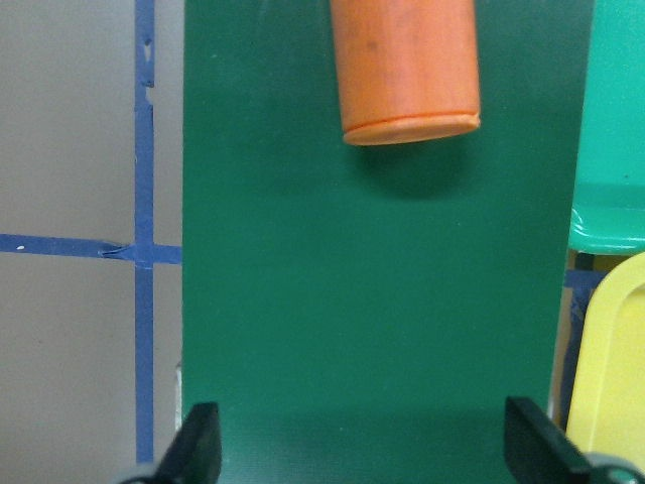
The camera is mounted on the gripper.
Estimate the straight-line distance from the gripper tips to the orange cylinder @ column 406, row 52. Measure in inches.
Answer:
It measures 4.6 in.
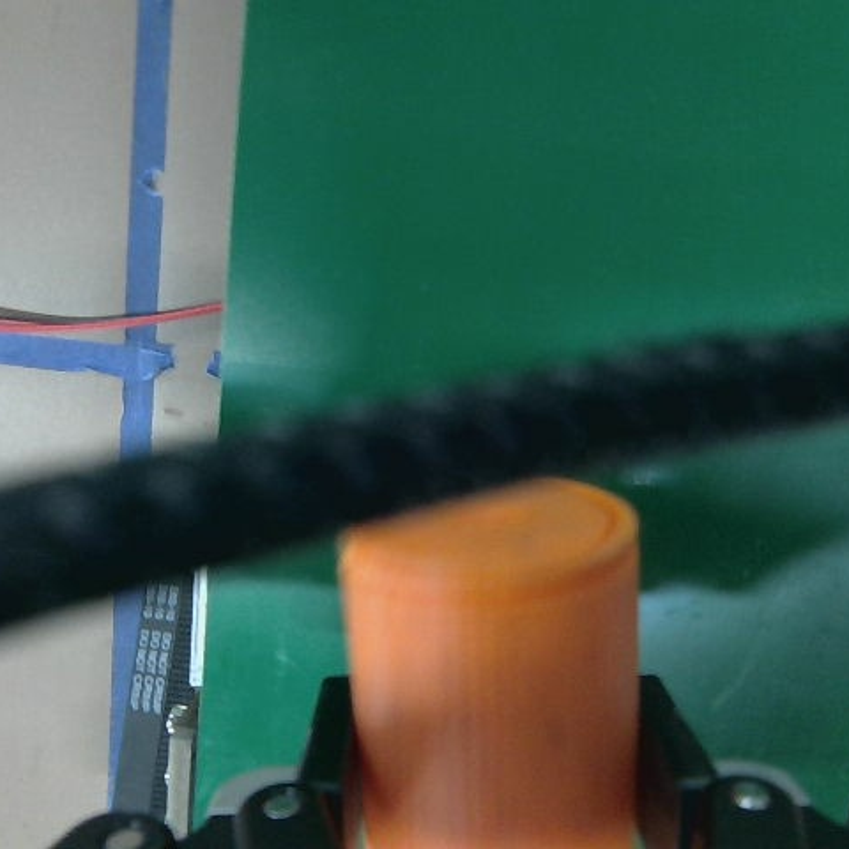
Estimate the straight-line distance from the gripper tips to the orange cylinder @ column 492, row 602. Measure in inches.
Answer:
It measures 1.7 in.
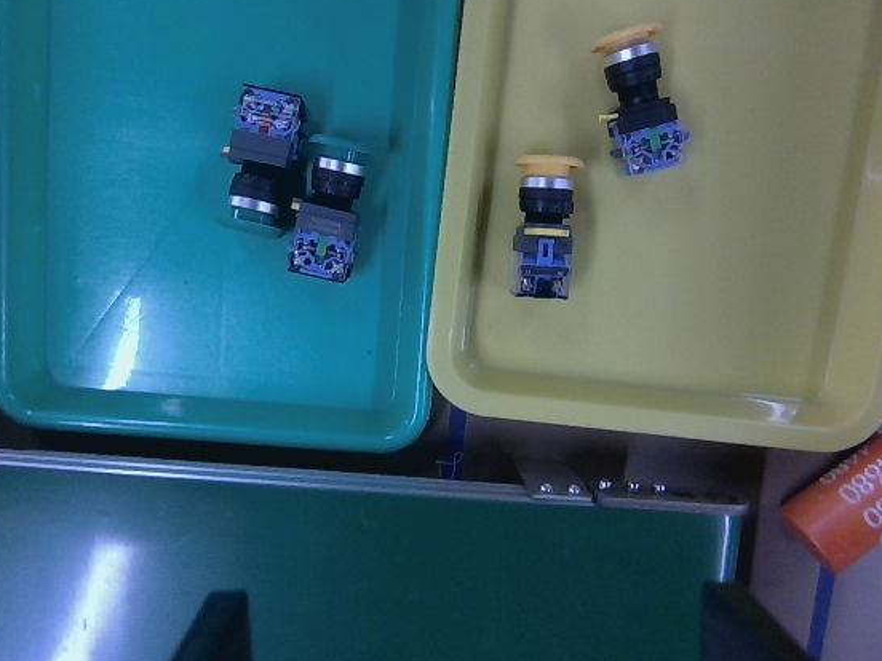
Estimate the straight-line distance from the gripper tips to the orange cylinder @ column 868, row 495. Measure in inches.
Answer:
It measures 13.8 in.
